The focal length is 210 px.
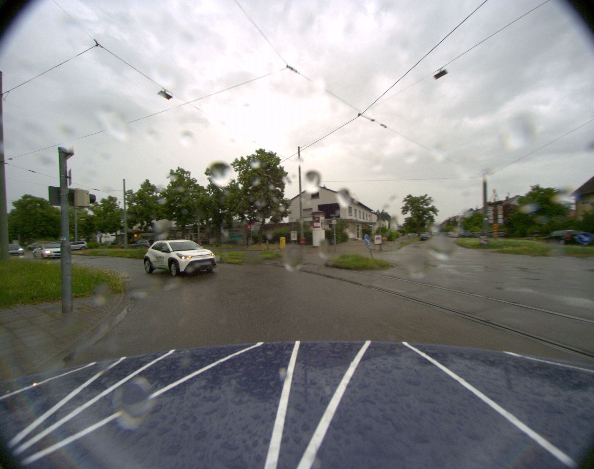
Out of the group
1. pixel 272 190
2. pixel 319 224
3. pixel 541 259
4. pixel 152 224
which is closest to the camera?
pixel 541 259

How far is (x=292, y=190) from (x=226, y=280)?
18160 mm

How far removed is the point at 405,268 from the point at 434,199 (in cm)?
5773

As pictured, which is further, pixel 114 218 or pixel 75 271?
pixel 114 218

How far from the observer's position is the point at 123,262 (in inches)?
592

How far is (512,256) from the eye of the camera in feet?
43.5

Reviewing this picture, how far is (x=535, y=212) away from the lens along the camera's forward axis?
113ft

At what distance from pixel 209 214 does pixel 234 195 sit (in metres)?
5.76

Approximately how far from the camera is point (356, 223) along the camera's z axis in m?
36.0

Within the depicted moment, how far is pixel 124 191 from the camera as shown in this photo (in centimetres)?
3931

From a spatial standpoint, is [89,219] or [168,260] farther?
[89,219]

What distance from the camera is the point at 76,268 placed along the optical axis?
859cm

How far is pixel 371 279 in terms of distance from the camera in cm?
739

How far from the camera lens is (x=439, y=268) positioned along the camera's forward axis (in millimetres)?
9213

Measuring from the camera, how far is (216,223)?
3138 centimetres

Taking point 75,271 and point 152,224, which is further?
point 152,224

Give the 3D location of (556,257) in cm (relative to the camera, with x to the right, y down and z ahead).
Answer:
(1472, 119, 1187)

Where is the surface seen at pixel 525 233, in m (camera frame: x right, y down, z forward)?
(41.96, -0.57, 38.45)

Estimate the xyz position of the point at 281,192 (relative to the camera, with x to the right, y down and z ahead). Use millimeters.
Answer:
(-2090, -5669, 26957)

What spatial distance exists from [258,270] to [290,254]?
778cm

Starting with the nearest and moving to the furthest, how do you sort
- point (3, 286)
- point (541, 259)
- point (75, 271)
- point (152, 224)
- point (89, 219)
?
point (3, 286), point (75, 271), point (541, 259), point (152, 224), point (89, 219)

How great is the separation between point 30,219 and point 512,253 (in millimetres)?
86645

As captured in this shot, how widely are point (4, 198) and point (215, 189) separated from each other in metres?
19.5
